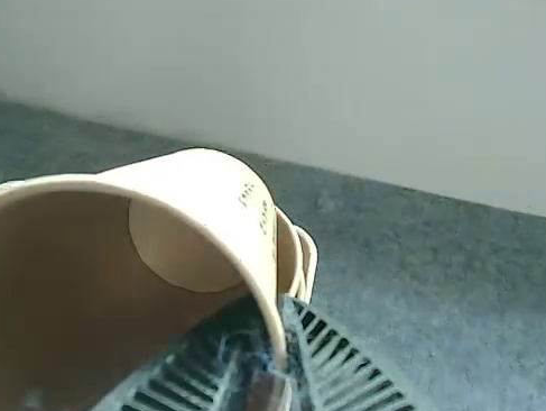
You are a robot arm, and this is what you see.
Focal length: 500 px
Q: How far away from the viewer does the surface at <140, 156> sit? Measure in centimeters.
A: About 47.6 cm from the camera.
Q: Give the range difference of the surface at <127, 81> relative to the surface at <423, 85>. Measure in centimeters.
A: Roughly 8.0 cm farther from the camera.
Q: How much is the distance from the surface at <423, 85> to the surface at <151, 116>? Measure in centimeters.
A: roughly 25.1 cm
Q: From where this photo was taken, how far away is the surface at <151, 116>? Measure in centimeters.
A: I'd say 48.5 cm.
Q: how far is it the surface at <364, 212> to the surface at <127, 81>
Measure in centimeters.
A: 24.1 cm or so.
Q: How far apart, point to point, are the surface at <86, 125> and the surface at <330, 256>? Measure in centimeters.
A: About 27.1 cm apart.
